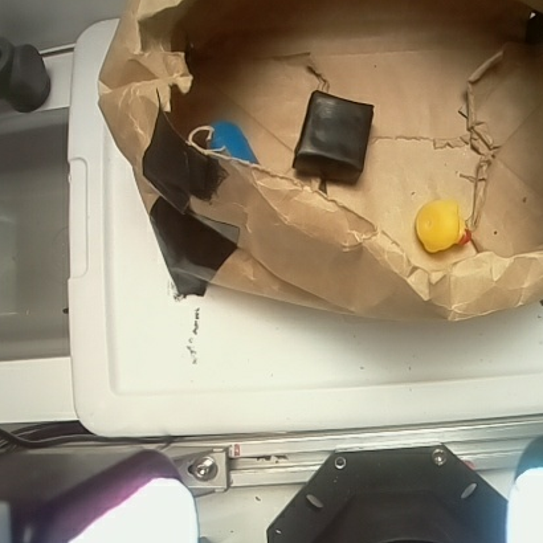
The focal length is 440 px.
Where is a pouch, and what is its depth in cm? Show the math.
Position in the image: (334, 133)
Endpoints: (323, 180), (345, 100)
Span in pixels = √((345 - 323)² + (180 - 100)²) = 83 px
Actual span ≈ 5.3 cm
Distance = focal length · actual span / span in pixels = 440 · 5.3 / 83 = 28.1 cm
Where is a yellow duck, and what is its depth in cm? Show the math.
Position in the image: (439, 227)
Endpoints: (429, 202), (449, 249)
Span in pixels = √((449 - 429)² + (249 - 202)²) = 51 px
Actual span ≈ 3.5 cm
Distance = focal length · actual span / span in pixels = 440 · 3.5 / 51 = 30.2 cm
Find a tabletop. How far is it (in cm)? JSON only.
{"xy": [333, 370], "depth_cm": 30.1}
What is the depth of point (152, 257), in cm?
30.8
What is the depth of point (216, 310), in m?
0.305
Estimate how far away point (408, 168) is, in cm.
31.1
